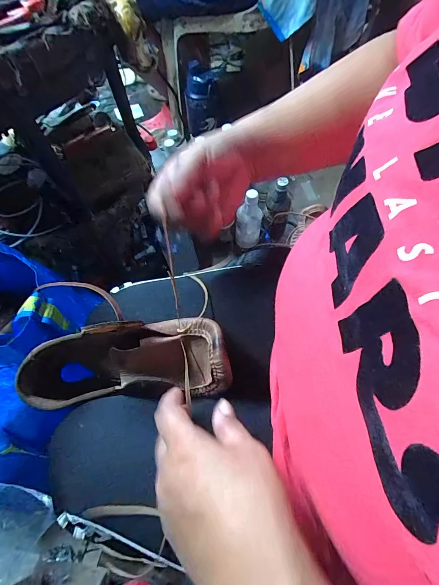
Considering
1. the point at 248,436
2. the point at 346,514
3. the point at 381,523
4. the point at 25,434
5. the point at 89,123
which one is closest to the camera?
the point at 381,523

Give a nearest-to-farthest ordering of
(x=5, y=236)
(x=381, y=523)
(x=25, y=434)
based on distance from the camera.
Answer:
(x=381, y=523), (x=25, y=434), (x=5, y=236)

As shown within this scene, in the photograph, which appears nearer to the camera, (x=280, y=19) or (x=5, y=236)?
(x=5, y=236)

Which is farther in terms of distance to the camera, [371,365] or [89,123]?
[89,123]

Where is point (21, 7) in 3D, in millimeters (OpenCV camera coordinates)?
(-231, -333, 354)

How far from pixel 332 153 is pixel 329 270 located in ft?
0.634

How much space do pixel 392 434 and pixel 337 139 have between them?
293 millimetres

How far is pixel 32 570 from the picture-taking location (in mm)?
385

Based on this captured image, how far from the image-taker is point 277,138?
11.99 inches

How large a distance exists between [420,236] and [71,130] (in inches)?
31.42

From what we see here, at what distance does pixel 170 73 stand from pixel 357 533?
115.0 cm

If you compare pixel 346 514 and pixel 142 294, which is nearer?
pixel 346 514

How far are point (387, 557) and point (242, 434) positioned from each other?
9.7 cm

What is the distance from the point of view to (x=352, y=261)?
0.164 metres

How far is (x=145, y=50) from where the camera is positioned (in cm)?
48.8

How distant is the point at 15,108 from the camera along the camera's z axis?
0.369 meters

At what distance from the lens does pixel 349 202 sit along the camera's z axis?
17.5cm

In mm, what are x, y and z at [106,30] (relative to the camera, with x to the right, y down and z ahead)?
(-161, -374, 432)

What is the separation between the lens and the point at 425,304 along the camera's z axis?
115 millimetres

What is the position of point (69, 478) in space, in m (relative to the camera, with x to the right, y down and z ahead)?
(-0.149, 0.186, 0.303)

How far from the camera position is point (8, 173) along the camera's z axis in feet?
2.014

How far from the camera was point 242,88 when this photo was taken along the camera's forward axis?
1081 mm

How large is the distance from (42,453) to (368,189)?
52.6cm
